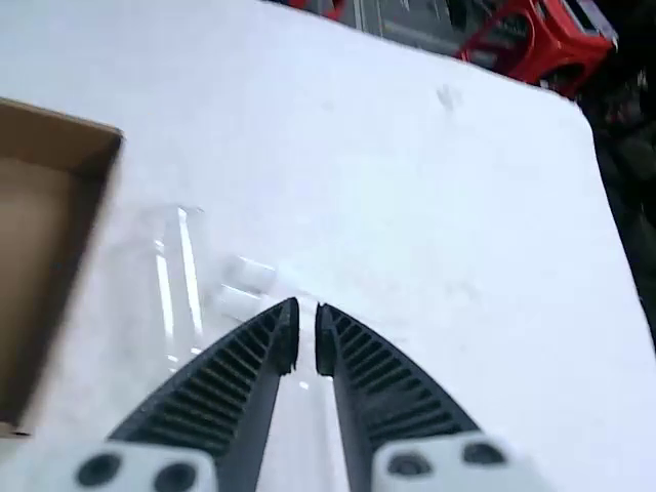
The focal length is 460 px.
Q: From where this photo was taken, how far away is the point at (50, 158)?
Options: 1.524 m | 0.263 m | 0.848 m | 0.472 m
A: 0.263 m
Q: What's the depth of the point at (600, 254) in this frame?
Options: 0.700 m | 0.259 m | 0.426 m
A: 0.426 m
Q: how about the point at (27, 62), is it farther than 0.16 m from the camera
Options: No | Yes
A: Yes
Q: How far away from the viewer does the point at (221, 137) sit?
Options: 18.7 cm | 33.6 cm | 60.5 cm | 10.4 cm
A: 33.6 cm
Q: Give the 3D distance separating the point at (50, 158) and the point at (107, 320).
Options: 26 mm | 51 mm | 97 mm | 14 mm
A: 97 mm
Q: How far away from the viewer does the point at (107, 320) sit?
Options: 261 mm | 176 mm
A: 261 mm
